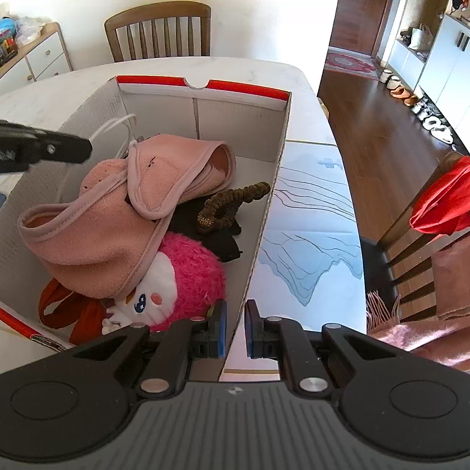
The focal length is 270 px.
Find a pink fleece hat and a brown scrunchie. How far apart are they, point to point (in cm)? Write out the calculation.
Pink fleece hat: pixel (97, 243), depth ~ 15.9 cm
Brown scrunchie: pixel (226, 203), depth ~ 24.0 cm
Gap in the image plane ~ 8.9 cm
Depth gap = 24.0 - 15.9 = 8.1 cm
Distance = sqrt(gap in the image plane**2 + depth gap**2) = sqrt(8.9**2 + 8.1**2) = 12.0 cm
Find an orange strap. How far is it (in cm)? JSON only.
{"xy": [85, 310], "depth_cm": 17.3}
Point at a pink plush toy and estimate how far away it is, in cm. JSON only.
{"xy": [183, 281], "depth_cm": 17.2}
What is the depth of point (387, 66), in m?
2.08
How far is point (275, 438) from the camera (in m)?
0.04
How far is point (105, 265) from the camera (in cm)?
16.4
